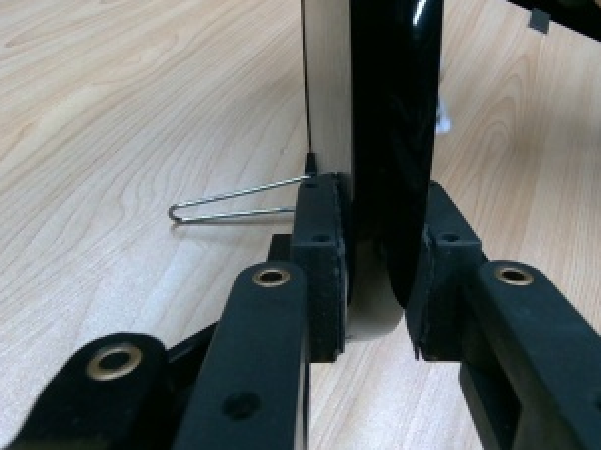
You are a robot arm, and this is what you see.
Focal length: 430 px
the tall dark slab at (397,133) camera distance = 0.073 m
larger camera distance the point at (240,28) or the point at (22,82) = the point at (240,28)
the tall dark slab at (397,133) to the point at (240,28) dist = 0.297 m
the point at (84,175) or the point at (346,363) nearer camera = the point at (346,363)
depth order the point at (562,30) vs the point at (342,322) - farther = the point at (562,30)
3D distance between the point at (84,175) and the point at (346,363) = 0.163 m
